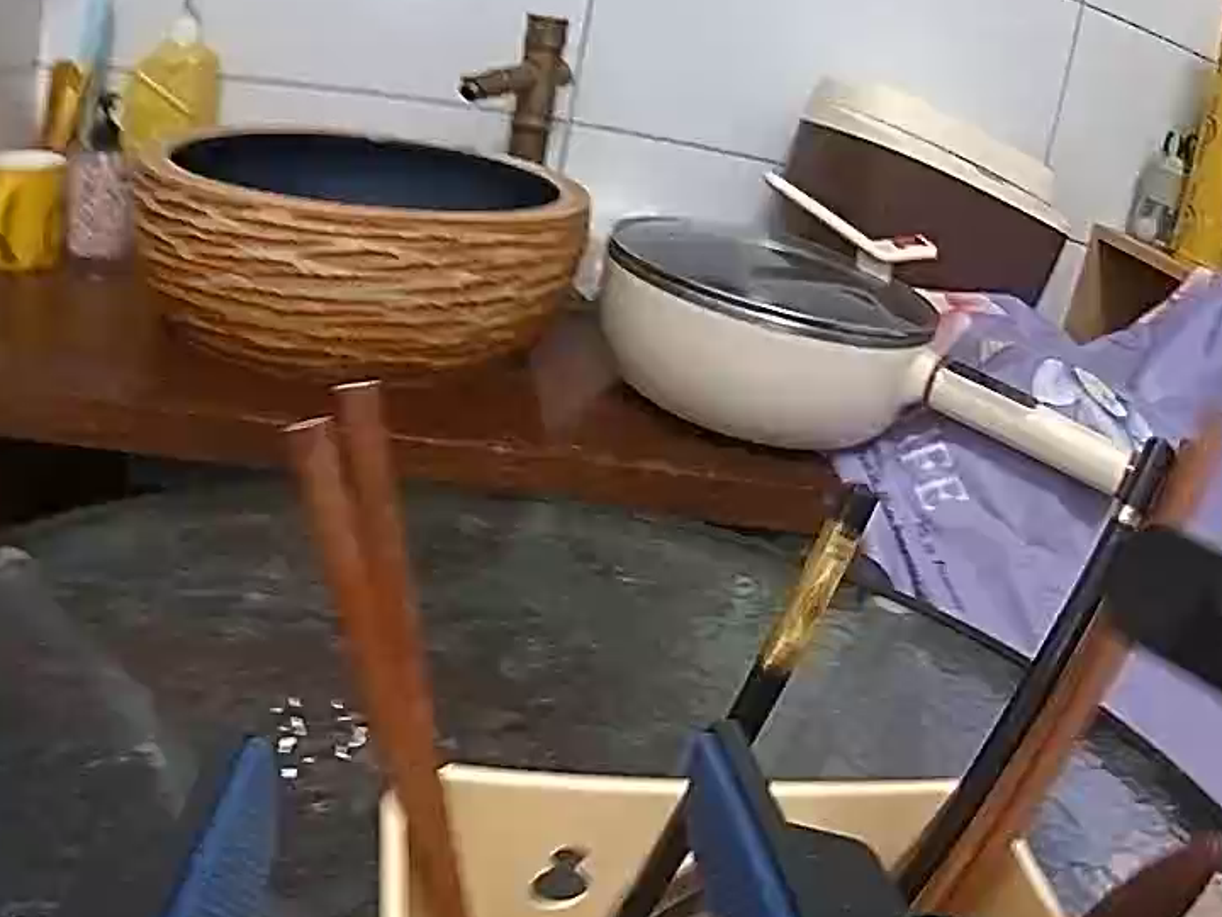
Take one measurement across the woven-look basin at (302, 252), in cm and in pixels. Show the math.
Actual size ≈ 33.7 cm
Edges: (137, 232), (567, 283)
Apparent size = √((567 − 137)² + (283 − 232)²) = 433 px
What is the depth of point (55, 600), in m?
0.494
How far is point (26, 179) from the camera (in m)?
0.905
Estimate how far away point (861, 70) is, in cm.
107.1
